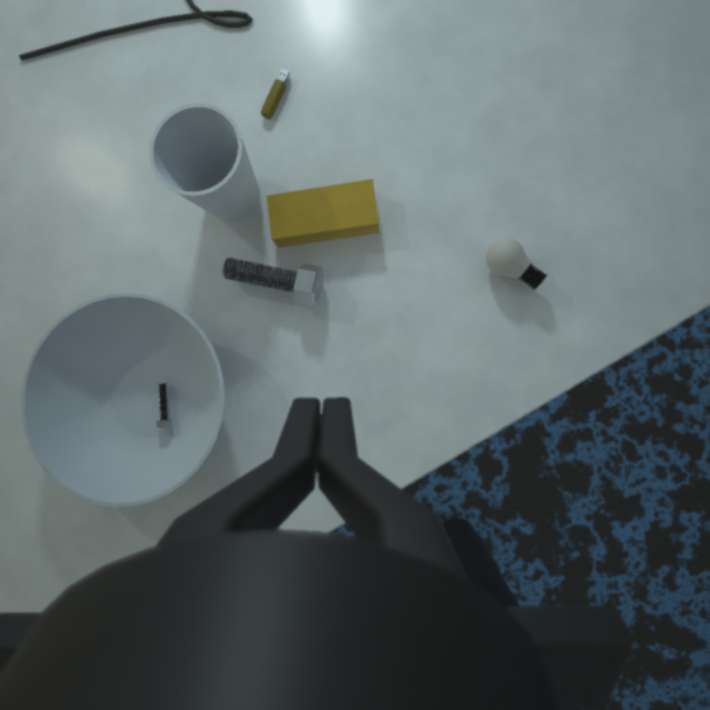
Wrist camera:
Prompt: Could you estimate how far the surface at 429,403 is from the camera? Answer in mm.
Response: 383 mm

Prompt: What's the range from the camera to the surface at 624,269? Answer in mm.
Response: 378 mm

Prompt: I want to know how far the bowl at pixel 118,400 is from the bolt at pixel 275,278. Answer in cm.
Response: 18.5 cm

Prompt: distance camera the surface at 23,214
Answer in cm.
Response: 42.5 cm

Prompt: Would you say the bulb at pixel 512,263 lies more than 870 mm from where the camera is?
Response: No

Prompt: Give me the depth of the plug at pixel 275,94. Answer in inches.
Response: 15.9 in

